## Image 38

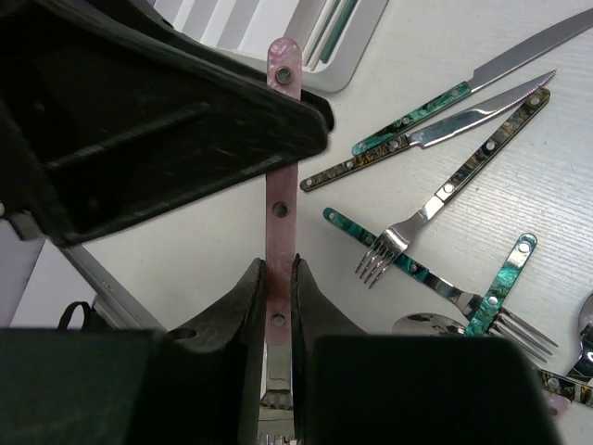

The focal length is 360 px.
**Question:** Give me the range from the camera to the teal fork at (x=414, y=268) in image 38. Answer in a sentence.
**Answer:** Relative to the camera, the teal fork at (x=414, y=268) in image 38 sits at a depth of 30.5 centimeters.

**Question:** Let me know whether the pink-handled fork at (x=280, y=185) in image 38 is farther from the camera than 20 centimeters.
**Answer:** no

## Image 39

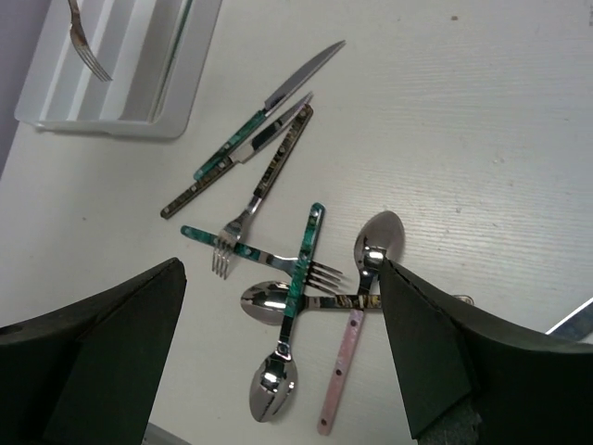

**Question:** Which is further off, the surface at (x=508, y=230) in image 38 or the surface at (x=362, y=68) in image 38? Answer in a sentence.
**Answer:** Between the surface at (x=508, y=230) in image 38 and the surface at (x=362, y=68) in image 38, the greater distance from the camera belongs to the surface at (x=362, y=68) in image 38.

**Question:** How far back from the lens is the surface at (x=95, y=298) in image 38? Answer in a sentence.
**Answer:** The estimated depth of the surface at (x=95, y=298) in image 38 from the camera is 53.7 centimeters.

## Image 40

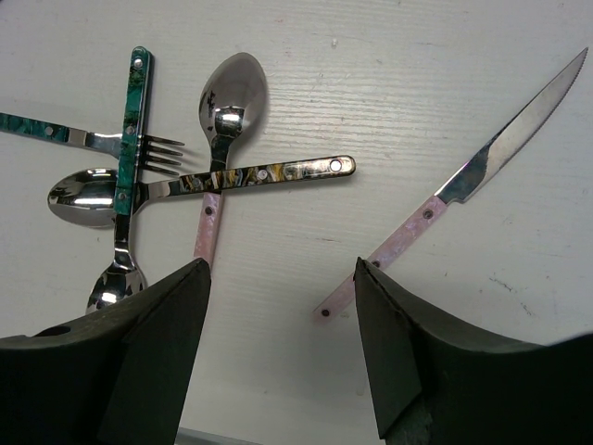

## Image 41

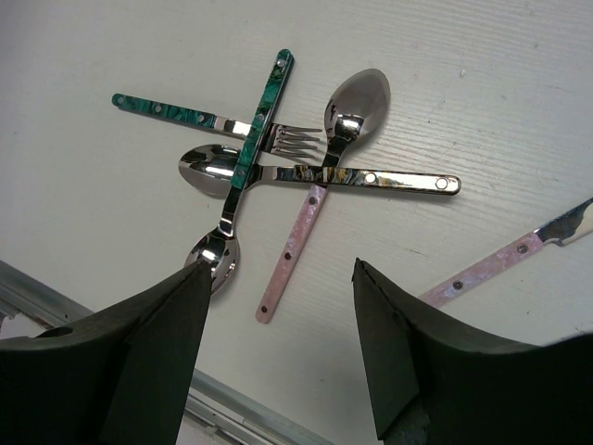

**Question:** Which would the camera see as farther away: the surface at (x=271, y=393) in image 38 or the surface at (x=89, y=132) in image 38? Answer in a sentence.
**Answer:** Ranking the surface at (x=271, y=393) in image 38 and the surface at (x=89, y=132) in image 38 by depth, the farther comes out as the surface at (x=271, y=393) in image 38.

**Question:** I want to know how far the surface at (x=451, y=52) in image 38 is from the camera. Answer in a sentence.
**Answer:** Measured from the camera, the surface at (x=451, y=52) in image 38 is 32.6 centimeters away.

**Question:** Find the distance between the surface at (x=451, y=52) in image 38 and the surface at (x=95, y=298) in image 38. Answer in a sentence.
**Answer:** The real-world distance between the surface at (x=451, y=52) in image 38 and the surface at (x=95, y=298) in image 38 is approximately 55.6 centimeters.

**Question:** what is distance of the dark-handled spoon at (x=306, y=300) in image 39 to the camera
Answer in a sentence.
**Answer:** Relative to the camera, the dark-handled spoon at (x=306, y=300) in image 39 sits at a depth of 35.3 centimeters.

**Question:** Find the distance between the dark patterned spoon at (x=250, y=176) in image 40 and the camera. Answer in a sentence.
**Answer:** In camera coordinates, the dark patterned spoon at (x=250, y=176) in image 40 has a depth of 23.0 centimeters.

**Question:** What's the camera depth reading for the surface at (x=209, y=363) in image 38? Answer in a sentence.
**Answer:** The depth of the surface at (x=209, y=363) in image 38 is 4.5 centimeters.

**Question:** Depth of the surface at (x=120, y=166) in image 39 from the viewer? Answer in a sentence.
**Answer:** The picture puts the surface at (x=120, y=166) in image 39 at a depth of 51.1 centimeters.

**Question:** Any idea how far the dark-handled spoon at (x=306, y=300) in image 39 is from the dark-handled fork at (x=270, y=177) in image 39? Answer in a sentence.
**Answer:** Going straight from the dark-handled spoon at (x=306, y=300) in image 39 to the dark-handled fork at (x=270, y=177) in image 39 covers 13.8 centimeters.

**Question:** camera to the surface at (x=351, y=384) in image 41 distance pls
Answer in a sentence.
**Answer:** Seen from the camera, the surface at (x=351, y=384) in image 41 lies at a depth of 26.8 centimeters.

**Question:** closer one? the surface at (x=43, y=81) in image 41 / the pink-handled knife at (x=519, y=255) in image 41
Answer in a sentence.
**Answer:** Of the surface at (x=43, y=81) in image 41 and the pink-handled knife at (x=519, y=255) in image 41, the lower depth value goes to the pink-handled knife at (x=519, y=255) in image 41.

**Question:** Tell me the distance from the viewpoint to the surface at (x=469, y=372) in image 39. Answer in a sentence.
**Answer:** The depth of the surface at (x=469, y=372) in image 39 is 7.4 centimeters.

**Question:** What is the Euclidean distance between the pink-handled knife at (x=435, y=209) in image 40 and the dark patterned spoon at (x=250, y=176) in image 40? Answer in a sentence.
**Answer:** Between the pink-handled knife at (x=435, y=209) in image 40 and the dark patterned spoon at (x=250, y=176) in image 40, the distance is 12.0 centimeters.

